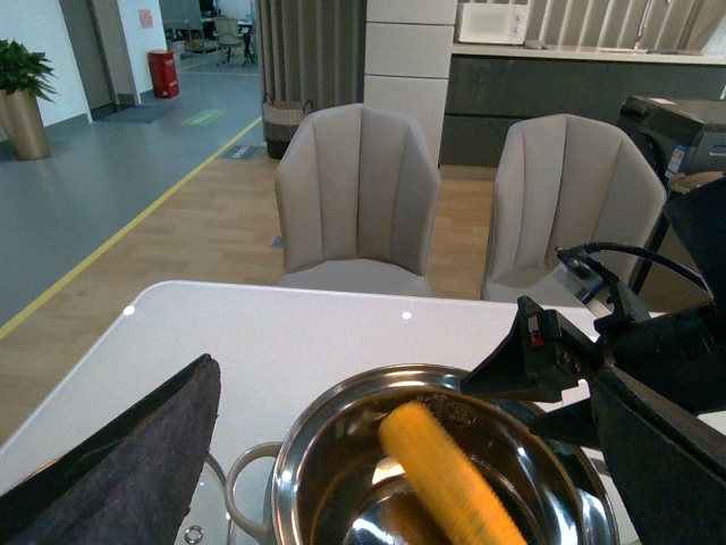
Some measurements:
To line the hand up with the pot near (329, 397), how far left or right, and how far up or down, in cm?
3.6 to the left, then 21.4 down
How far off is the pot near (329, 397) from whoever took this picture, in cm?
38.9
